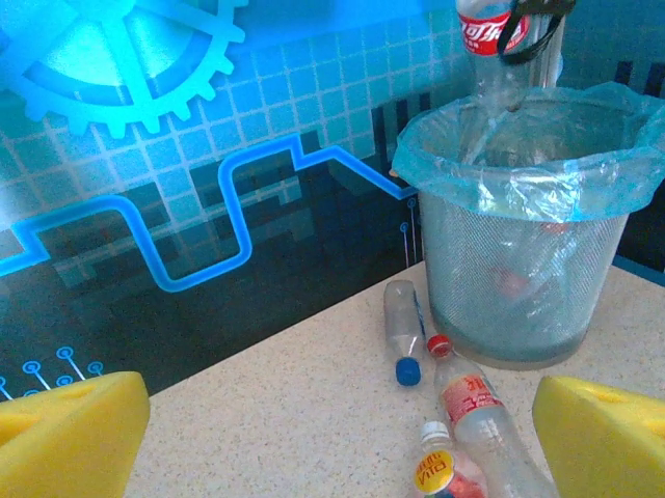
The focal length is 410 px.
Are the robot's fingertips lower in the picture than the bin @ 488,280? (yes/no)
Yes.

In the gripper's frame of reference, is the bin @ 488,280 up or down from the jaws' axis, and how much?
16.7 cm down.

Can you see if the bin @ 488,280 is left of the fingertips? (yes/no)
No.

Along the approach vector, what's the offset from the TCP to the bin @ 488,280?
32.6 cm forward.

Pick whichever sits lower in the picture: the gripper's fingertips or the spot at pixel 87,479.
The spot at pixel 87,479.

